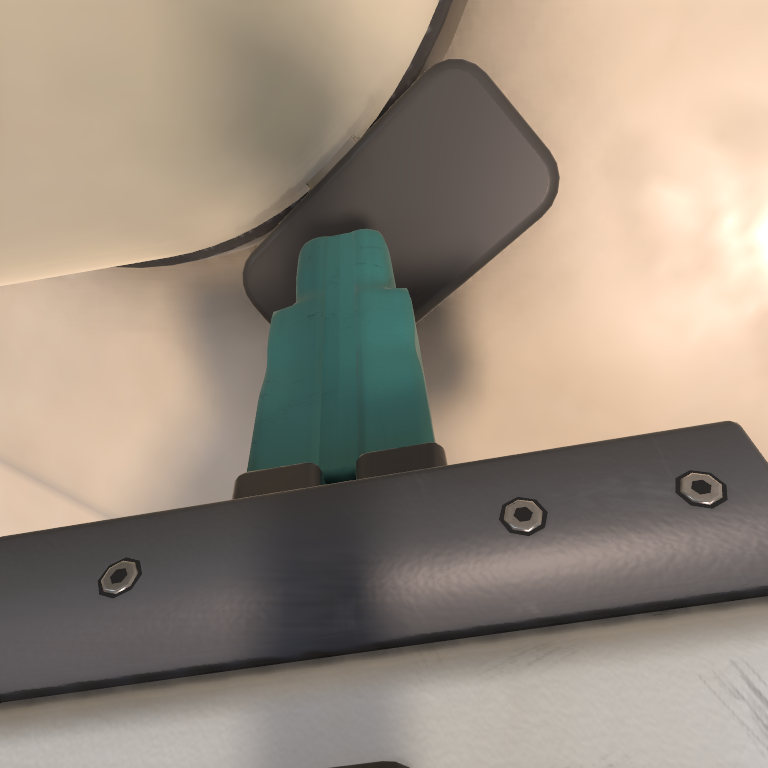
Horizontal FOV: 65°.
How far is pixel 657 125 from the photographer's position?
0.19 metres

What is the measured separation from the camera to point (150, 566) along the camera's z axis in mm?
65

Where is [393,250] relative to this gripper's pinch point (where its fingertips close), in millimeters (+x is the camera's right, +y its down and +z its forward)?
(11, -13, 23)

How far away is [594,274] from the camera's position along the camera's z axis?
0.20 m

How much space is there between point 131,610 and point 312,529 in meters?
0.02

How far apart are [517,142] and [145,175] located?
0.10m

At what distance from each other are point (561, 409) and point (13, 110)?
190mm

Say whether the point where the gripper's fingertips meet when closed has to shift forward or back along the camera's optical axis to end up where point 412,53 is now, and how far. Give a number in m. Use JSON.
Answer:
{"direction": "forward", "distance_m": 0.020}

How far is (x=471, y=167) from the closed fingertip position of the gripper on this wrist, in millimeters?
47

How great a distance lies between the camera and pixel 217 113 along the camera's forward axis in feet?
0.35

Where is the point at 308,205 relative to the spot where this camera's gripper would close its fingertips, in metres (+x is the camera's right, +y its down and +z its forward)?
(-0.014, -0.027, 0.025)

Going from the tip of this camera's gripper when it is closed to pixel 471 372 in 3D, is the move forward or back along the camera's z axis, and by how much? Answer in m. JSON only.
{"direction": "forward", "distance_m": 0.074}

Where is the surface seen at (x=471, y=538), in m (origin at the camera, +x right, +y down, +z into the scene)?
(0.009, 0.016, 0.061)

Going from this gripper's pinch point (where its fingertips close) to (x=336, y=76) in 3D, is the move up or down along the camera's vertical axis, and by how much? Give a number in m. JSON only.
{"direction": "up", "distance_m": 0.044}

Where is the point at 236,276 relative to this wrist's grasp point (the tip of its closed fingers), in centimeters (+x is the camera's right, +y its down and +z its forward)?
(-4.9, -1.7, 8.4)

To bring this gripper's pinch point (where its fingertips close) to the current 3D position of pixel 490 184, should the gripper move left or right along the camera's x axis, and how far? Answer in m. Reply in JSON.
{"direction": "right", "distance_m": 0.037}

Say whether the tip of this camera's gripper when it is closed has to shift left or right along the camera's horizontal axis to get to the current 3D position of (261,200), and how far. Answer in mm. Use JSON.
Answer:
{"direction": "left", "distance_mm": 26}

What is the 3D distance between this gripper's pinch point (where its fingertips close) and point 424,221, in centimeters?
3.4

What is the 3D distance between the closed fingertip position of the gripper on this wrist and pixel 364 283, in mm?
30

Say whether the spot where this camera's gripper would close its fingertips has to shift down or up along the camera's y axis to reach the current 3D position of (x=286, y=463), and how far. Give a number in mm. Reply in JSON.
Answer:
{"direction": "down", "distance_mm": 36}
